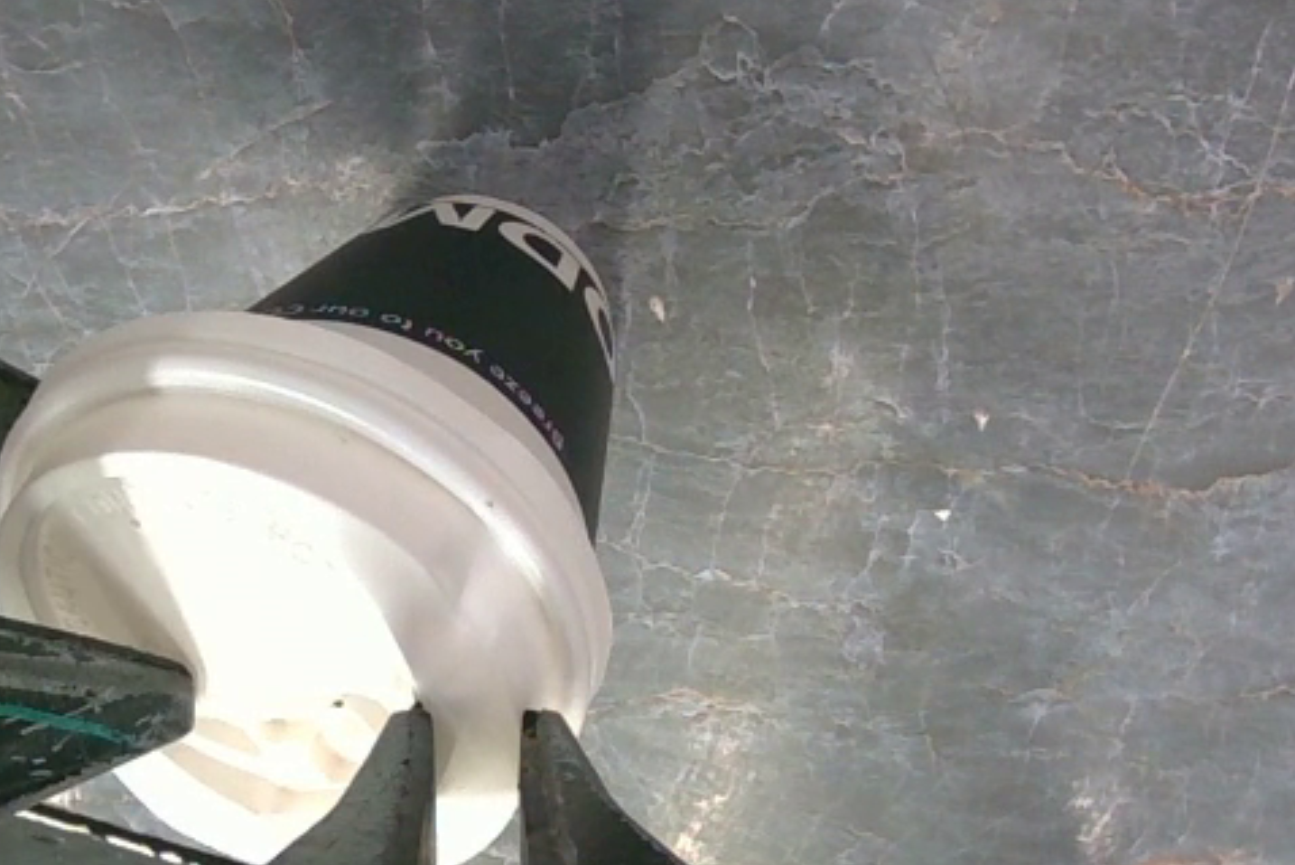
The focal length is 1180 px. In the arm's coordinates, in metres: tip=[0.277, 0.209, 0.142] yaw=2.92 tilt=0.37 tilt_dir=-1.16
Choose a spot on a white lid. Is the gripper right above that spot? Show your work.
White lid: pixel (293, 519)
Spot straight below the gripper: (623, 347)
Gap right in the picture ≈ -0.021 m
Gap up in the picture ≈ 0.030 m (measured parallel to the ground, though from here the point appears below the landing spot)
Picture right, in the arm's axes = (cos(yaw), sin(yaw)) = (cos(2.92), sin(2.92)) = (-0.976, 0.220)
Picture up, in the arm's axes = (-sin(yaw), cos(yaw)) = (-0.220, -0.976)
Move = gap right * picture right + gap up * picture up = -0.021 * (-0.976, 0.220) + 0.030 * (-0.220, -0.976) = (0.014, -0.034) m
Target = tip + move = (0.277, 0.209) + (0.014, -0.034) = (0.291, 0.175) m
Distance to move = sqrt(0.014^2 + (-0.034)^2) = 0.037 m
Lined up (within 0.02 m)? 0.037 >= 0.02, so no
